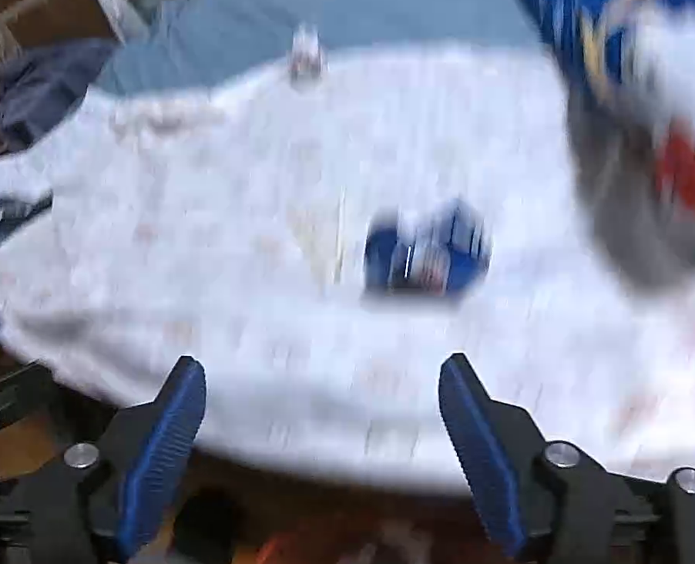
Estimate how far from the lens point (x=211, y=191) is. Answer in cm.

I'd say 56.4 centimeters.

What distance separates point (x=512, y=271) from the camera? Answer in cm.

The depth is 38.8 centimeters.

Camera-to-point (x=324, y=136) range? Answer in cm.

I'd say 57.8 centimeters.

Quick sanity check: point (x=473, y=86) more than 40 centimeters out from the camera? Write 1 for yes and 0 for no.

1

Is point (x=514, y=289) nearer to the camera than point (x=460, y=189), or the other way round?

Point (x=514, y=289) sits closer.

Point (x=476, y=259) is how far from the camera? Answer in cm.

Depth: 36.6 centimeters.

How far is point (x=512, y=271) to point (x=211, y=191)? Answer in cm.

Close to 36.9 centimeters.

